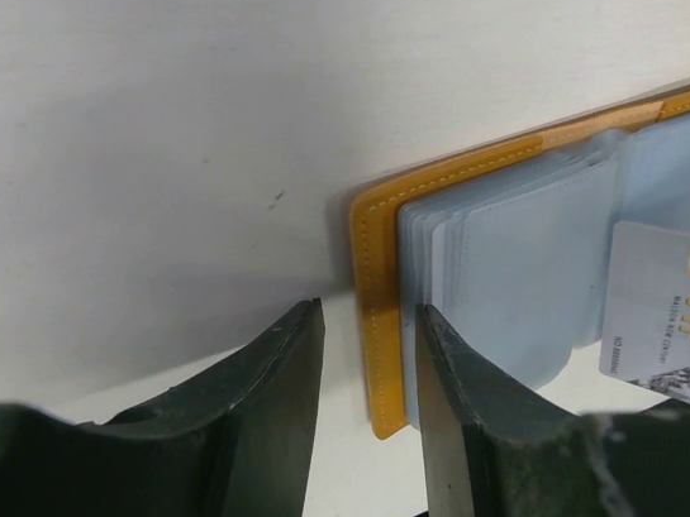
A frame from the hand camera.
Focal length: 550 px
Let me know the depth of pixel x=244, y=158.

Approximately 11.8cm

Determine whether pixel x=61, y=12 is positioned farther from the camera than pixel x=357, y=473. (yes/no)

No

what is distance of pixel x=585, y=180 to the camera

Approximately 14.9cm

